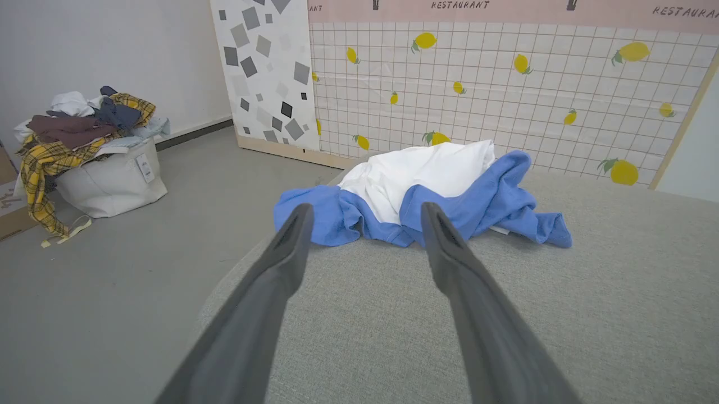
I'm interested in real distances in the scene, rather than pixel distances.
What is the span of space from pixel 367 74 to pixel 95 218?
1217mm

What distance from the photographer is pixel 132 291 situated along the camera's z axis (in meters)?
0.755

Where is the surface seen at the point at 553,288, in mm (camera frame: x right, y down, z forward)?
(194, 97, 266)

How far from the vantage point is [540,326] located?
0.236 meters

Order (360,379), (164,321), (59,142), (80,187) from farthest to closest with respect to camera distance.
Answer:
(80,187)
(59,142)
(164,321)
(360,379)

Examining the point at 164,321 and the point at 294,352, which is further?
the point at 164,321

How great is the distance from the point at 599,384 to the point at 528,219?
6.23 inches

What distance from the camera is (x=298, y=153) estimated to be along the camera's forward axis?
1.404 metres

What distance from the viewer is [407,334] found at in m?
0.243

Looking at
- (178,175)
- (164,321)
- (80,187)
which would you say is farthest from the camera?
(178,175)

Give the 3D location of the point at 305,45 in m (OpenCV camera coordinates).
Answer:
(-0.215, -0.600, 1.112)

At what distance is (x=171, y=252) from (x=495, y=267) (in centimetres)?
97.7

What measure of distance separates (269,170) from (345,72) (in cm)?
60.4

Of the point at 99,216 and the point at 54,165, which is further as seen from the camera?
the point at 99,216

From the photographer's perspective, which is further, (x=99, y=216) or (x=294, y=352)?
(x=99, y=216)

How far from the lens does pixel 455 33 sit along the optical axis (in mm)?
878

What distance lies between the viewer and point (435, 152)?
1.474 feet

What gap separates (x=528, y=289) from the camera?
0.267m

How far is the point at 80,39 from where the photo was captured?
44.91 inches

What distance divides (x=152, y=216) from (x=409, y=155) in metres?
1.085

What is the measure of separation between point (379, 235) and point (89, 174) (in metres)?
1.156

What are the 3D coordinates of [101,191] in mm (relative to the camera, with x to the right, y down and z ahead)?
(-957, -2, 990)

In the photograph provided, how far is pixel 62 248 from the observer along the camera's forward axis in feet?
2.960
